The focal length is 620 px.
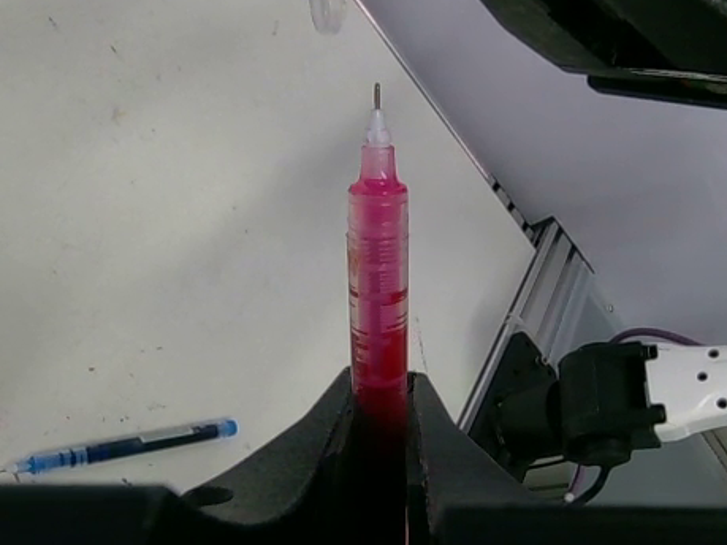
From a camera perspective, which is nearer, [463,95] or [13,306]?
[13,306]

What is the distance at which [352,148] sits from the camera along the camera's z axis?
54.5cm

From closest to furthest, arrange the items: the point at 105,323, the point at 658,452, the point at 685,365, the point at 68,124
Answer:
1. the point at 105,323
2. the point at 68,124
3. the point at 685,365
4. the point at 658,452

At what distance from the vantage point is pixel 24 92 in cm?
37.5

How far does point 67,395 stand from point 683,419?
38.1cm

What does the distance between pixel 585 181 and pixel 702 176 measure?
0.394 ft

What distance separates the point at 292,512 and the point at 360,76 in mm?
560

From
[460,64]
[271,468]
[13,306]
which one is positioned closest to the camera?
[271,468]

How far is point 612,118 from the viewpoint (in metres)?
0.628

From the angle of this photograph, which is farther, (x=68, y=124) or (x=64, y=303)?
(x=68, y=124)

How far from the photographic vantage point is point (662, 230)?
674 millimetres

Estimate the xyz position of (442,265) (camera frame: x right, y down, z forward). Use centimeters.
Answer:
(7.4, -0.6, 57.3)

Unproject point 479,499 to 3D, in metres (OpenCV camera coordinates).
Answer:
(0.014, 0.028, 0.074)

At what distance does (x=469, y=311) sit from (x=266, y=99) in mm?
256

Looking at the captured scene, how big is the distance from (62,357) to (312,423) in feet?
0.904

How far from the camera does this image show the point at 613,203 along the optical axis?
2.243 feet

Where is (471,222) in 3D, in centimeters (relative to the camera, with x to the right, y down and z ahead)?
(11.0, -5.0, 62.5)

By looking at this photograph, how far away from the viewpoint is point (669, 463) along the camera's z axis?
74.3 cm

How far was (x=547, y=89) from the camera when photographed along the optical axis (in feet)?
2.104

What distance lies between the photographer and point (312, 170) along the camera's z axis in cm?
50.4

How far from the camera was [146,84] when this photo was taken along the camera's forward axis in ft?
1.413

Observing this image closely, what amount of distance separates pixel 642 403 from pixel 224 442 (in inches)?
11.18

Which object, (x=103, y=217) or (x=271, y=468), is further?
(x=103, y=217)
